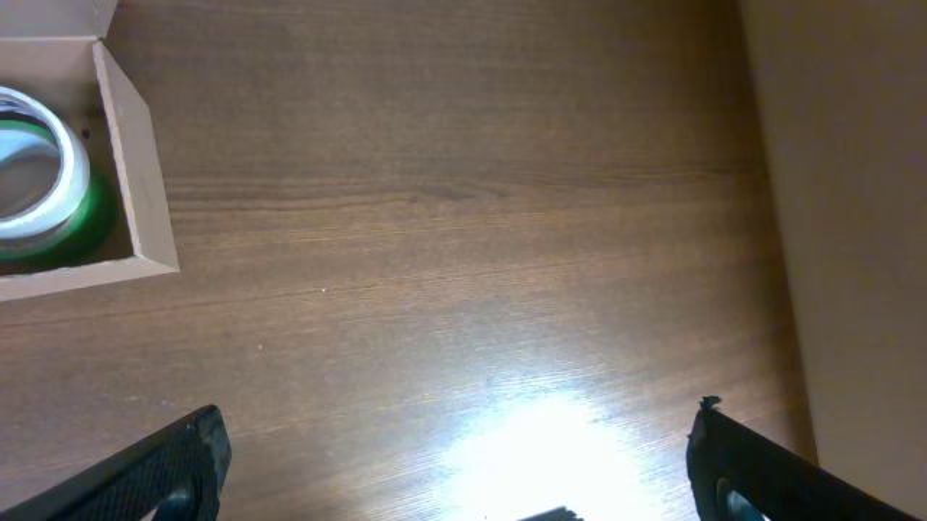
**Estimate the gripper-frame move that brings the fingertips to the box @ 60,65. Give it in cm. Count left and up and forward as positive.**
(25.7, 6.0, 24.9)

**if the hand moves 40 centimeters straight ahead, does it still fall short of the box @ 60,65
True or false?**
False

